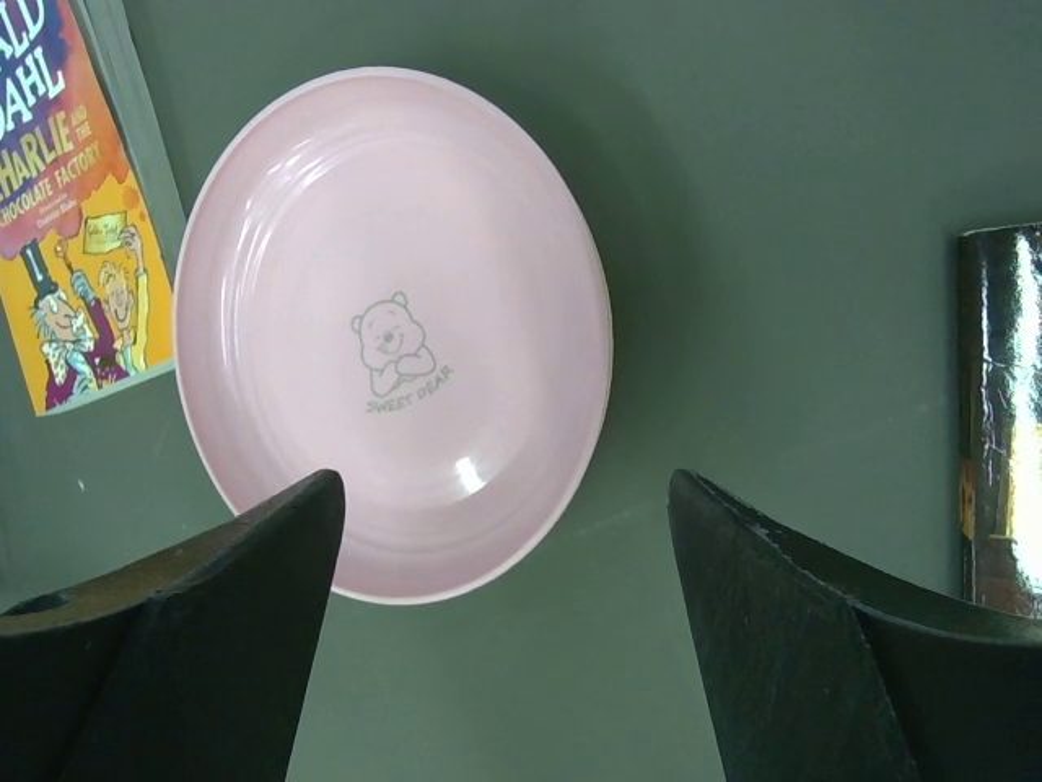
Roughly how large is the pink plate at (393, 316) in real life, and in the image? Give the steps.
Actual size ~ 19.4 cm
Edges: (393, 69), (393, 601)
Size in pixels = 601 - 69 = 532 px
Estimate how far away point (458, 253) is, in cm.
24.6
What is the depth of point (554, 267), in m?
0.22
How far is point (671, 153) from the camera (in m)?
0.23
